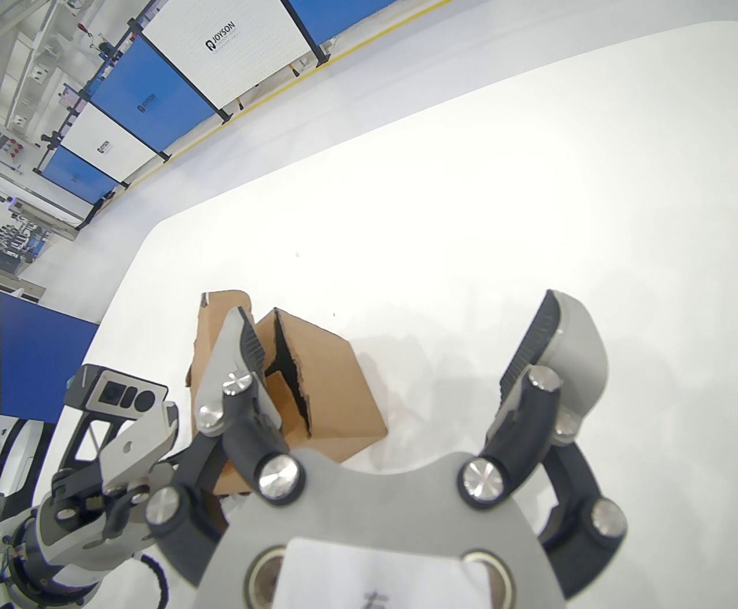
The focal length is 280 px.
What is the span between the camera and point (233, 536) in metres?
0.050

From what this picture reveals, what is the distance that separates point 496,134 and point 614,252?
16.1cm

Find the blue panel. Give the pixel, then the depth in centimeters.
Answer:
(150, 101), 318.4 centimeters

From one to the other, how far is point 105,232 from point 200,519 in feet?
17.984

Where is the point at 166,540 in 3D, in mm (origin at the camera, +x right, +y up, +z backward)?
(-47, -54, -55)

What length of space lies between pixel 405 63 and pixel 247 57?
1998mm

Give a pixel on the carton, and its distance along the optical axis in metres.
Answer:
(329, 393), 0.156 metres

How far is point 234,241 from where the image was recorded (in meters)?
0.404

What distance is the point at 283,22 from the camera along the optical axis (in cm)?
243.6

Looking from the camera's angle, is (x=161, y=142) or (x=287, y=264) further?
(x=161, y=142)

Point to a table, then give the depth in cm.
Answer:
[462,202], 24.8 cm

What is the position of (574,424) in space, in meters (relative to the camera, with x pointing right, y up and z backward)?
(0.057, -0.038, -0.080)

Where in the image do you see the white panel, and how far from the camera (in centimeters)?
[232,39], 258.3 centimeters

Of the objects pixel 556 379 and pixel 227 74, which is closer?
pixel 556 379

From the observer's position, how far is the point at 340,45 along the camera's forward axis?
2642 mm

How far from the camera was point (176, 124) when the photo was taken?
11.511 feet

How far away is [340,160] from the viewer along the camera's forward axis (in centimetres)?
37.1

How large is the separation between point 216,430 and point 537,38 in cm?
213.2

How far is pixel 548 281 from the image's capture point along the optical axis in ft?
0.614

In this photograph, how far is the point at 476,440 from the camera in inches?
6.53

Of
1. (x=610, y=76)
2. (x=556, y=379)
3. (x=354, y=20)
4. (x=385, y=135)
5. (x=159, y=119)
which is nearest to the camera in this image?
(x=556, y=379)
